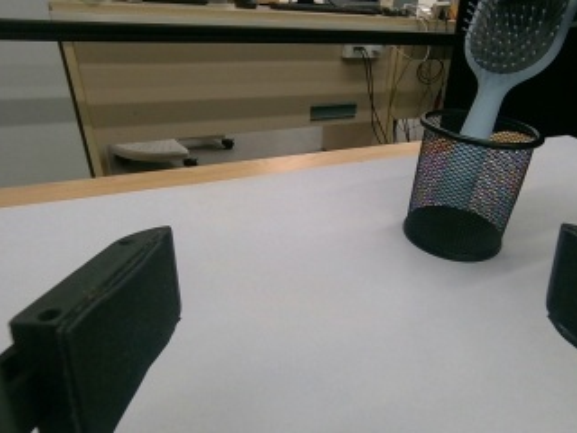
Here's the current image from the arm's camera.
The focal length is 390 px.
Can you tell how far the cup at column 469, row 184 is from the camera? 26.7 cm.
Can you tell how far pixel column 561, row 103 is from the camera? 100.4 cm.
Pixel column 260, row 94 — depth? 146.8 cm.
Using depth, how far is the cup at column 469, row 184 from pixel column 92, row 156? 131.6 cm.
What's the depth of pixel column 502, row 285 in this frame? 26.9 cm.
